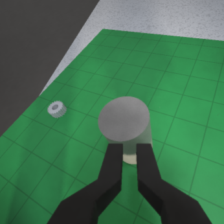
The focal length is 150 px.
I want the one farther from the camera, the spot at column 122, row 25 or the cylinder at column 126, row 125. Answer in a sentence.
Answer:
Depth comparison of the spot at column 122, row 25 and the cylinder at column 126, row 125: the farther is the spot at column 122, row 25.
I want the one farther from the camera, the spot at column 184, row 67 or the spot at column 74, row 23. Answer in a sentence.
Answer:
Depth comparison of the spot at column 184, row 67 and the spot at column 74, row 23: the farther is the spot at column 74, row 23.
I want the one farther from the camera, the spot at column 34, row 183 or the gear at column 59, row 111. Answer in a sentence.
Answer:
Depth comparison of the spot at column 34, row 183 and the gear at column 59, row 111: the farther is the gear at column 59, row 111.
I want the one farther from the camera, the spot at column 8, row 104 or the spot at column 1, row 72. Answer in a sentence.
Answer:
Depth comparison of the spot at column 8, row 104 and the spot at column 1, row 72: the farther is the spot at column 1, row 72.
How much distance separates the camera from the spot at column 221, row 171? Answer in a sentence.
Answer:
The spot at column 221, row 171 lies at roughly 5.0 inches from the camera.
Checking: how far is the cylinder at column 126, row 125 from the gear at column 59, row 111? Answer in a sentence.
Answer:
Measured in 3D, the distance from the cylinder at column 126, row 125 to the gear at column 59, row 111 is 5.2 inches.
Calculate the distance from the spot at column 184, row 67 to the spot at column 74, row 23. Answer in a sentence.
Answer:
The spot at column 184, row 67 and the spot at column 74, row 23 sit about 84.8 inches from each other.
